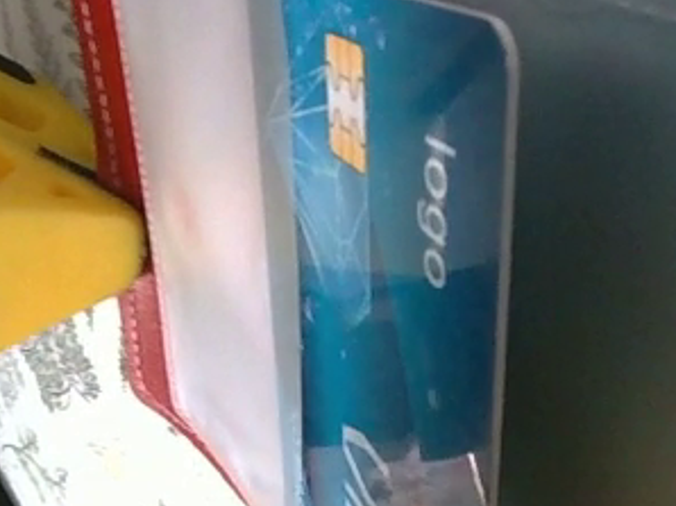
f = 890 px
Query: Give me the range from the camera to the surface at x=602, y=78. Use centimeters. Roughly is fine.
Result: Approximately 7 cm.
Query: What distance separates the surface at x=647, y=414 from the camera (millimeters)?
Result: I'd say 80 mm.
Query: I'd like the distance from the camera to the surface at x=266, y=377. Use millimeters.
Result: Somewhere near 120 mm.
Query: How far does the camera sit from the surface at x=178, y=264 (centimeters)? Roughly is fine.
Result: It's about 14 cm away.
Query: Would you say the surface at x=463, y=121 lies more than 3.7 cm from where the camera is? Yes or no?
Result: yes
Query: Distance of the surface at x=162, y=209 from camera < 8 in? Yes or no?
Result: yes
